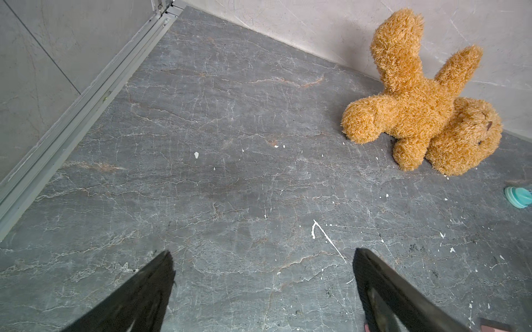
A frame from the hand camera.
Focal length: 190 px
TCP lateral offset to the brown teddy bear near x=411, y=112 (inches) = right 10
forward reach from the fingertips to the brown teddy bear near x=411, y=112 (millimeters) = 273
